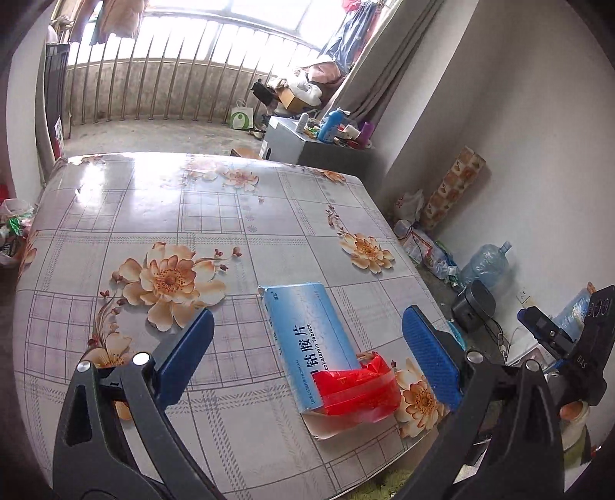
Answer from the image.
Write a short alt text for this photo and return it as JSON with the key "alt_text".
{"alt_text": "Gripper fingers with blue pads over a floral checked tabletop holding a light-blue box and a red plastic wrapper, with a balcony behind."}
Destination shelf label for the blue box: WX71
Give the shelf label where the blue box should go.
WX71
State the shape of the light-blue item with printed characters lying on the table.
Flat and rectangular
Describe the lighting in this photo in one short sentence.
Bright daylight comes from the balcony at the back and reflects off the glossy tabletop.
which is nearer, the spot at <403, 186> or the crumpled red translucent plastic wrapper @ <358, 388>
The crumpled red translucent plastic wrapper @ <358, 388>.
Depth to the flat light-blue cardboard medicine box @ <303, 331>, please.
22.0 centimeters.
